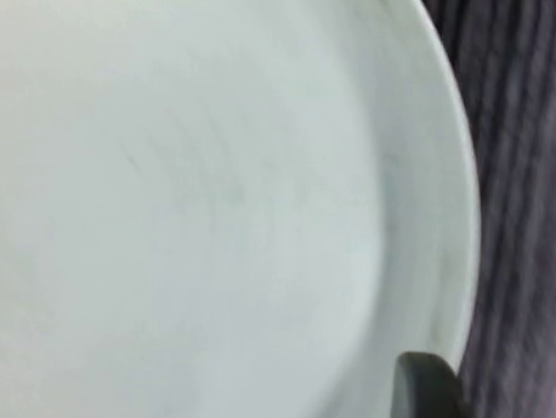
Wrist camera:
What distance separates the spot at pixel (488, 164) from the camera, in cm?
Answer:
approximately 18.5 cm
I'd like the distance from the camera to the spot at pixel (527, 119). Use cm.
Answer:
approximately 18.6 cm
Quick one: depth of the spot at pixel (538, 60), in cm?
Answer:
approximately 18.5 cm
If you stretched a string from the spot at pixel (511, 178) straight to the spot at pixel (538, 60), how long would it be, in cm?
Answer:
approximately 2.9 cm
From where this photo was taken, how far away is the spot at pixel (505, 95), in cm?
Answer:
approximately 18.5 cm
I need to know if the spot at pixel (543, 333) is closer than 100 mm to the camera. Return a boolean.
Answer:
false
